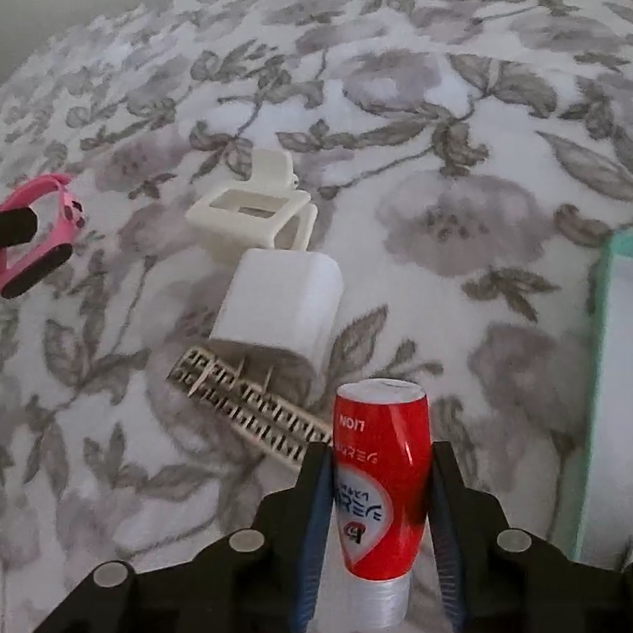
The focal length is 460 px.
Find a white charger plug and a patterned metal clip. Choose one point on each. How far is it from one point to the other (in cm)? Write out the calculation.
White charger plug: pixel (285, 310), depth ~ 16.1 cm
Patterned metal clip: pixel (248, 407), depth ~ 16.4 cm
Gap in the image plane ~ 3.8 cm
Depth gap = 16.4 - 16.1 = 0.3 cm
Straight-line distance = sqrt(gap in the image plane**2 + depth gap**2) = sqrt(3.8**2 + 0.3**2) = 3.8 cm
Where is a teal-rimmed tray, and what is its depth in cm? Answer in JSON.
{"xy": [599, 377], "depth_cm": 12.7}
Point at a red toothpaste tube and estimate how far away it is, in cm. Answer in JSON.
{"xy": [381, 481], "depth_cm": 9.8}
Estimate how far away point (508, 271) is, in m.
0.180
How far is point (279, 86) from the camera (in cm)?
25.9
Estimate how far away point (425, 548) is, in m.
0.147
